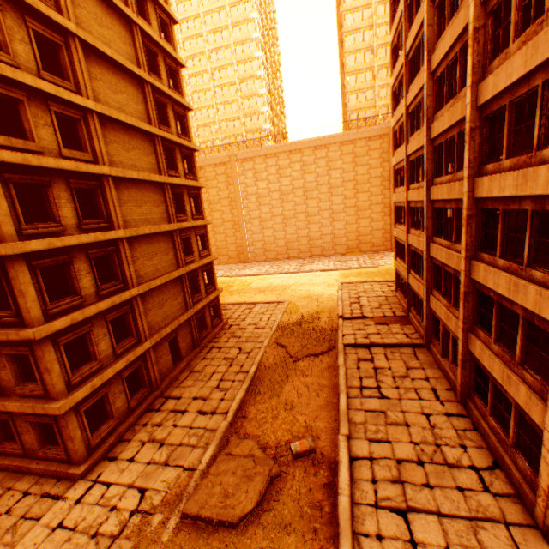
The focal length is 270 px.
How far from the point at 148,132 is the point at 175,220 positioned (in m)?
5.42

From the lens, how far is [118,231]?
45.3ft

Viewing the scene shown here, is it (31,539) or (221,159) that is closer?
(31,539)

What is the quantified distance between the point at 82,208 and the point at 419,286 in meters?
20.1

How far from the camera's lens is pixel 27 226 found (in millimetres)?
10062

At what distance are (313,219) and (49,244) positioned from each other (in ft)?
128

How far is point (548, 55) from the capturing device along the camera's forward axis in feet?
20.3

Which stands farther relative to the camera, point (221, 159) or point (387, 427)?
point (221, 159)

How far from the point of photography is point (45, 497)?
10719 millimetres

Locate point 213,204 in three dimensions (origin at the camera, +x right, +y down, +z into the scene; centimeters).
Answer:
(-1091, -1244, 4884)

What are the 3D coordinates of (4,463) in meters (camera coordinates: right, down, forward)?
(-11.92, 8.35, 12.12)

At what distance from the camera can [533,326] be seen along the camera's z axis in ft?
36.7

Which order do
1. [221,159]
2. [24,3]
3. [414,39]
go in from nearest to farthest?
1. [24,3]
2. [414,39]
3. [221,159]

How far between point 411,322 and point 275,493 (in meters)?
15.7

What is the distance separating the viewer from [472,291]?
10852 mm

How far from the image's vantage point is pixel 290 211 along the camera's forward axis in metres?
46.2

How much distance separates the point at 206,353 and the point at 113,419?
25.5 feet

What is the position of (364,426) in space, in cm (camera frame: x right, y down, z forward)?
(376, 633, 1141)

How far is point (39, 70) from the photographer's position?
35.7 feet

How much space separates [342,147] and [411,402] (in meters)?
39.3

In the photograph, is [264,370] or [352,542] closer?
[352,542]

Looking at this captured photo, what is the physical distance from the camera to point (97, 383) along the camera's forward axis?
12.1m

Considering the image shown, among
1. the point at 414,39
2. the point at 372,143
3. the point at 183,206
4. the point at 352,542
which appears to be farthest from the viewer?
the point at 372,143
